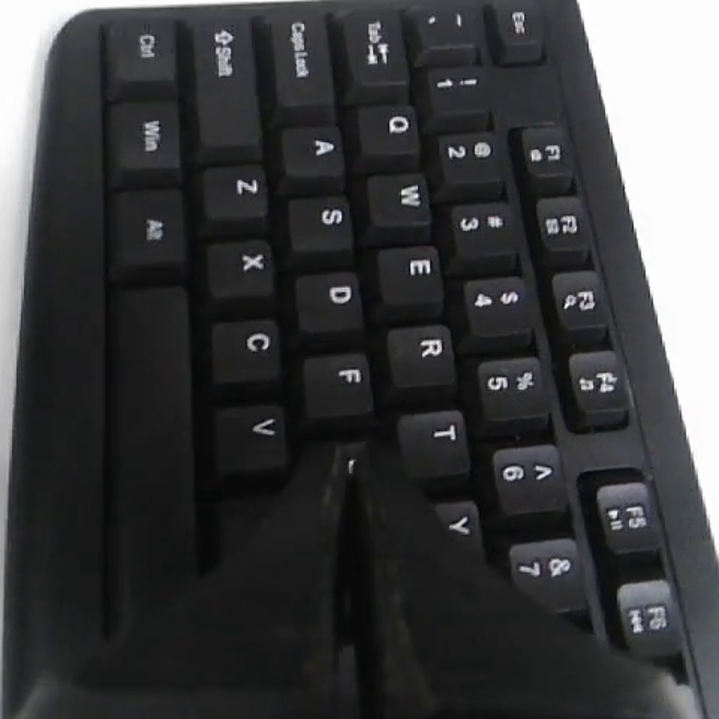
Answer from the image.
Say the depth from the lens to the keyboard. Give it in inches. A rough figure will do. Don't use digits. seven inches
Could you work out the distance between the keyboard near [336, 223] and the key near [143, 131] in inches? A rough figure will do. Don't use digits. two inches
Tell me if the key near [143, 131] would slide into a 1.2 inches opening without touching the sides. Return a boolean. true
